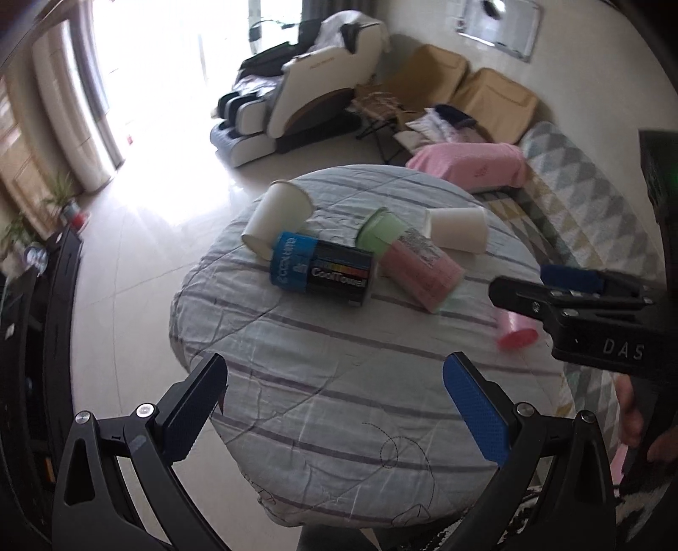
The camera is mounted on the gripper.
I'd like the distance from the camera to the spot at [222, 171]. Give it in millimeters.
1600 mm
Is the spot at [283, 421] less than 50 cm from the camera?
yes
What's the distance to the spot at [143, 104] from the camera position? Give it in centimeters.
164.9 cm
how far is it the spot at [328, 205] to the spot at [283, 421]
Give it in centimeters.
31.2 cm
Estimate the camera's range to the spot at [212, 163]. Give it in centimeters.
165.1 cm
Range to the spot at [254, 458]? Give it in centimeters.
21.4 cm
